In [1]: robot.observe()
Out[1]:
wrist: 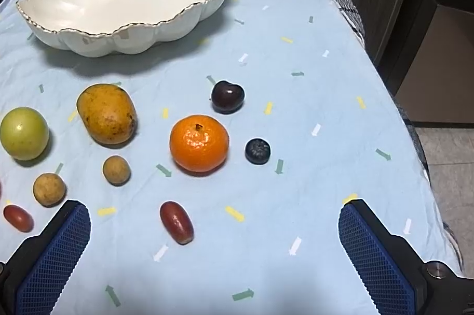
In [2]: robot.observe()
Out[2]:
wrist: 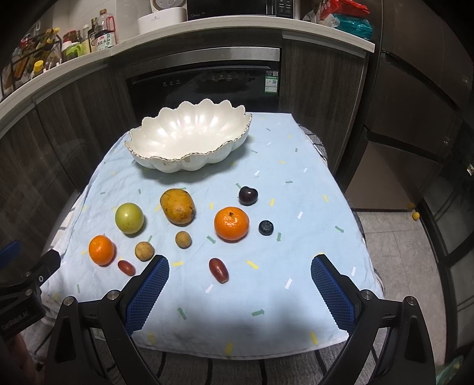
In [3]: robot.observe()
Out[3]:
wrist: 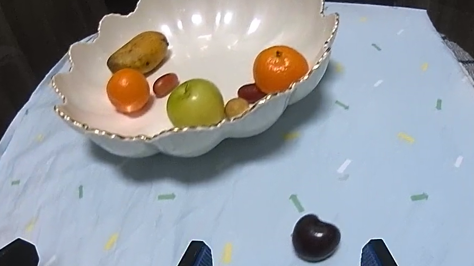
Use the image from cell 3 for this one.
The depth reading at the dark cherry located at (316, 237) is 193 mm.
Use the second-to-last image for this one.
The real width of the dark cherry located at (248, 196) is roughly 30 mm.
